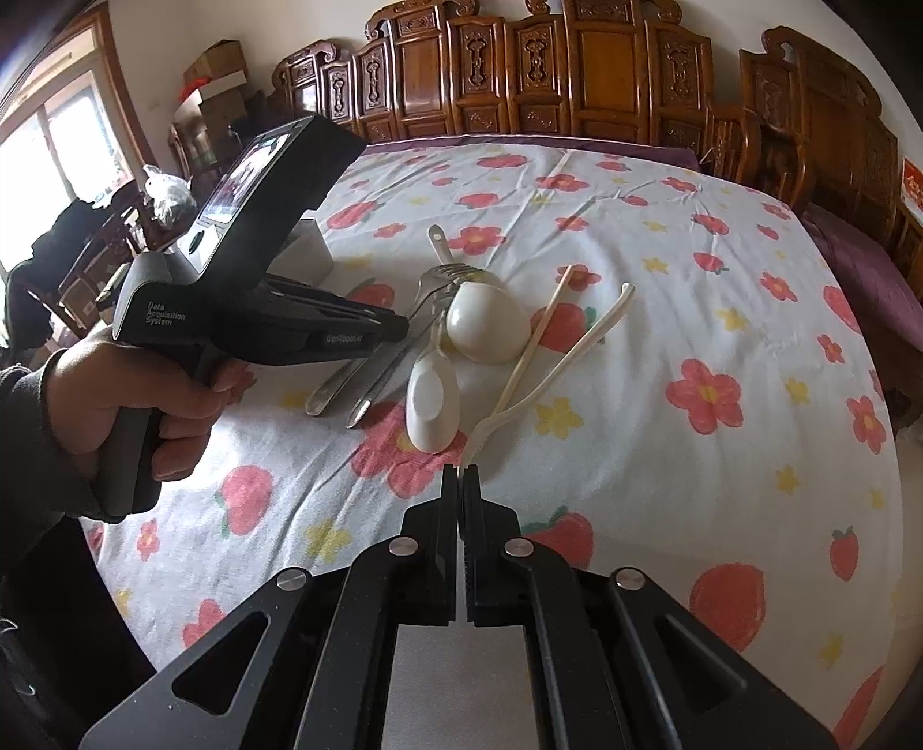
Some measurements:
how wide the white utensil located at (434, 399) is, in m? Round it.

0.03 m

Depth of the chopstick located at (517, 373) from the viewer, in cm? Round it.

21 cm

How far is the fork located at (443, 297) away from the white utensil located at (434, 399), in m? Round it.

0.09 m

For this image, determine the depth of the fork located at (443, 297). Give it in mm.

250 mm

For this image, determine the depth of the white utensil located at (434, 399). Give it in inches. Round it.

8 in

